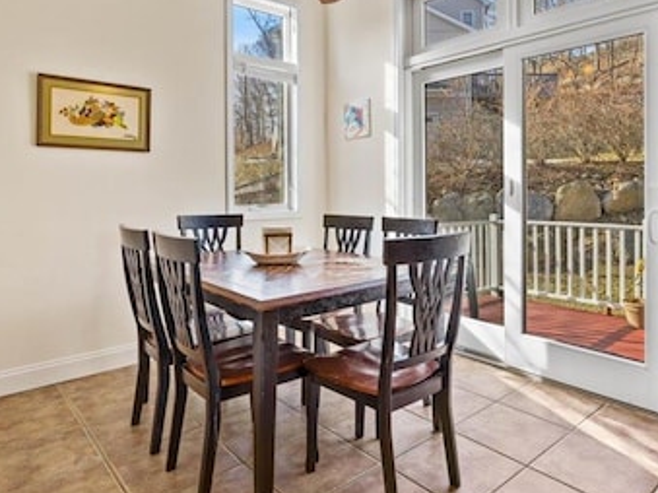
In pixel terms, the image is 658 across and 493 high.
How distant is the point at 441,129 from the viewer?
368 centimetres

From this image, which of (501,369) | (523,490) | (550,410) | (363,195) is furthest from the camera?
(363,195)

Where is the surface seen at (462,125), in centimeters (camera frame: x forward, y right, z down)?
(352, 95, -86)

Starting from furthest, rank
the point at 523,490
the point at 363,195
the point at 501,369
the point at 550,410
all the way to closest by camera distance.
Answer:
the point at 363,195 > the point at 501,369 > the point at 550,410 > the point at 523,490

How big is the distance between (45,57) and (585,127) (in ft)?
10.4

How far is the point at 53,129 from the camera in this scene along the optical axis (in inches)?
127

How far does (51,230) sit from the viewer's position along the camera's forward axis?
3.31 metres

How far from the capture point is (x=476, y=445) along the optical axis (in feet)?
7.90

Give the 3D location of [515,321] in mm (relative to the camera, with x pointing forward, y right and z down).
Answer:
(3209, 1163, 447)

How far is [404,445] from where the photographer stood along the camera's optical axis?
2435mm

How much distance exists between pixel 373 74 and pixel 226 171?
1355mm

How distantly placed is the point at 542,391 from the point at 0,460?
8.57 feet

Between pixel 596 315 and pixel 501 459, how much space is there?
1.25 meters

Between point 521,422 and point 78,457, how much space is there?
2003 millimetres

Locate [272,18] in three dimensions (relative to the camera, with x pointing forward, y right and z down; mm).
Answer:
(4237, -453, -1911)

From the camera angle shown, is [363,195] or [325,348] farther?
[363,195]

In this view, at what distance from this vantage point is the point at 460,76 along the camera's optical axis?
3.46m

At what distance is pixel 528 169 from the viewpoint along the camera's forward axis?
3.07 metres

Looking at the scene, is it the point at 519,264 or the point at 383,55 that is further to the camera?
the point at 383,55

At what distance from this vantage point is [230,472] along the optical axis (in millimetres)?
2299

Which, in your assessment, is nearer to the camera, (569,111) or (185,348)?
(185,348)

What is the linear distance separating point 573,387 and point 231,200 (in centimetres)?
262

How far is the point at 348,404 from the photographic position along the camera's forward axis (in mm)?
2896
